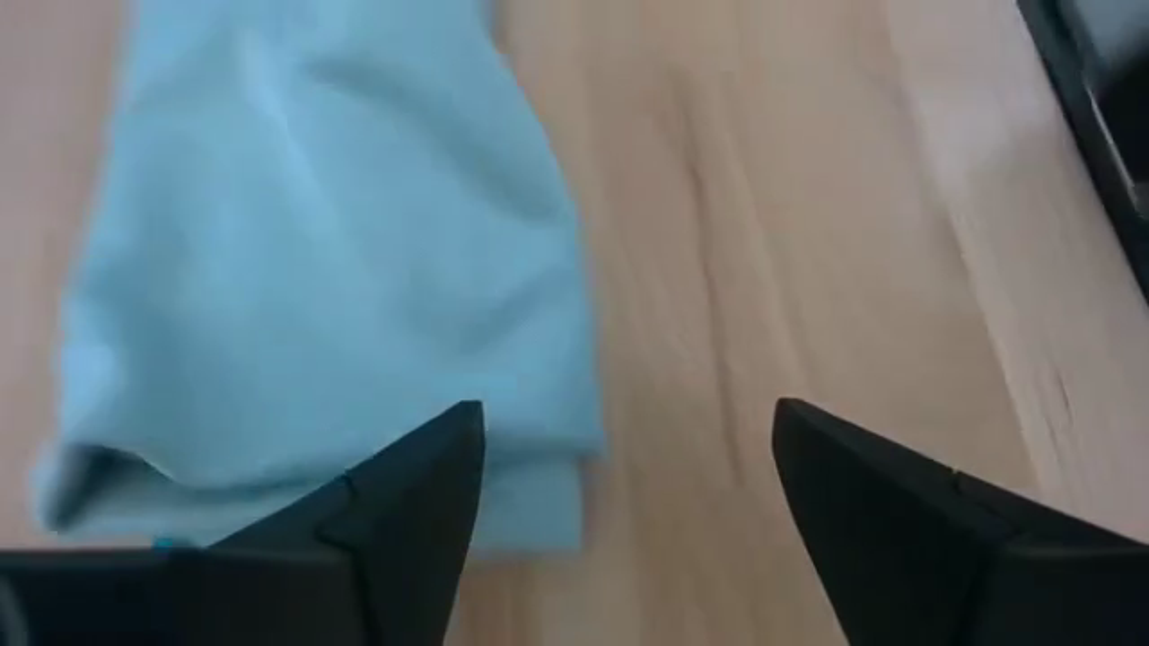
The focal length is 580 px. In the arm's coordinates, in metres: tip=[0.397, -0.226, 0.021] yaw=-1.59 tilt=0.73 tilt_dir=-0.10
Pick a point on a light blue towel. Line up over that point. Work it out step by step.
Light blue towel: pixel (329, 280)
Where the gripper would land: (615, 453)
Offset right in the picture ≈ -0.068 m
Offset up in the picture ≈ 0.038 m
Picture right, in the arm's axes = (cos(yaw), sin(yaw)) = (cos(-1.59), sin(-1.59)) = (-0.019, -1.000)
Picture up, in the arm's axes = (-sin(yaw), cos(yaw)) = (1.000, -0.019)
Move = offset right × picture right + offset up × picture up = -0.068 × (-0.019, -1.000) + 0.038 × (1.000, -0.019) = (0.039, 0.067) m
New position = tip + move = (0.397, -0.226) + (0.039, 0.067) = (0.436, -0.159) m
Length of the move = √(0.039² + 0.067²) = 0.078 m
Lined up before moving (within 0.02 m)? 0.078 ≥ 0.02, so no
